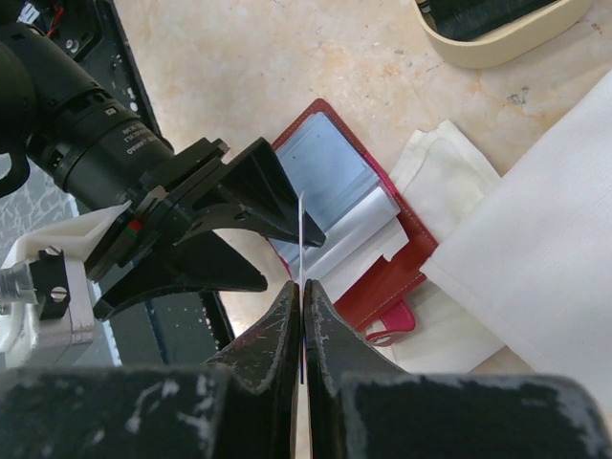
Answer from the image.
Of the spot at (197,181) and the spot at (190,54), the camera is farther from the spot at (190,54).
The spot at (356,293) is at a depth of 27.5 centimeters.
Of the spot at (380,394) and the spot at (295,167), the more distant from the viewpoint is the spot at (295,167).
